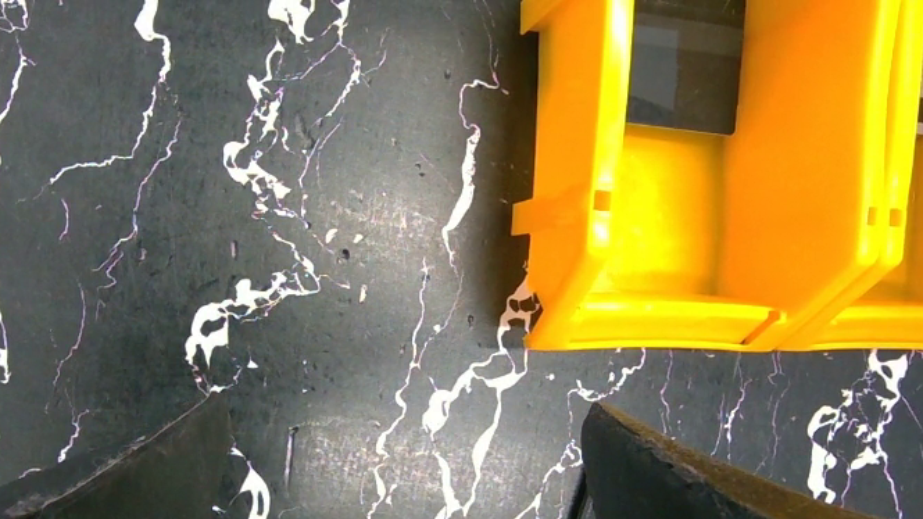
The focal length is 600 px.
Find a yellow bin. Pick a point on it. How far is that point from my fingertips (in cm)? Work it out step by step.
Where the fingertips would meet: at (400, 410), depth ≈ 14.9 cm
Yellow bin: at (712, 236), depth ≈ 29.2 cm
Ahead = object depth - fingertip depth = 29.2 - 14.9 = 14.3 cm
Right of the fingertips ≈ 15.0 cm
Down from the fingertips ≈ -6.8 cm
Distance = √(ahead² + right² + down²) = √(14.3² + 15.0² + (-6.8)²) = 21.8 cm
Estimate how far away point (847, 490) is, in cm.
33.0
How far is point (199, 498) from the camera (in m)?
0.130
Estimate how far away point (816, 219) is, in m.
0.235
